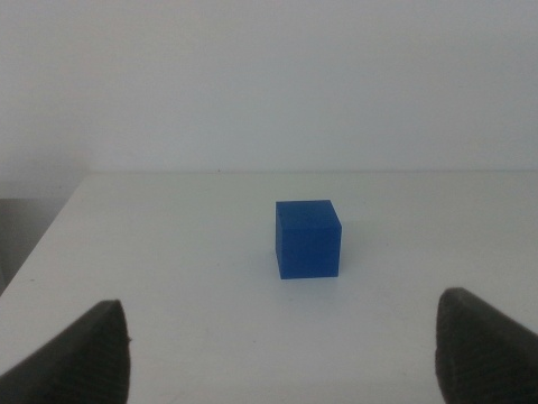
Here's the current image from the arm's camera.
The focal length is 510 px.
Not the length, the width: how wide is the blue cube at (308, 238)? Around 5.4 centimetres.
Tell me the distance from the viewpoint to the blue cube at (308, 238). Around 41.6 centimetres.
